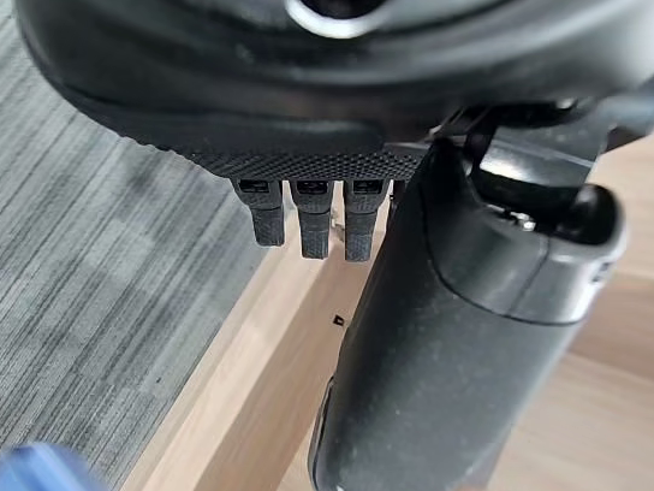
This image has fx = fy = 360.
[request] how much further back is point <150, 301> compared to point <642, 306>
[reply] 320 millimetres, approximately.
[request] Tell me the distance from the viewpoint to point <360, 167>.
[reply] It's 95 millimetres away.
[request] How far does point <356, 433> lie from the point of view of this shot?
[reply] About 79 millimetres from the camera.
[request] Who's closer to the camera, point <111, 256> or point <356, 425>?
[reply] The nearer one is point <356, 425>.
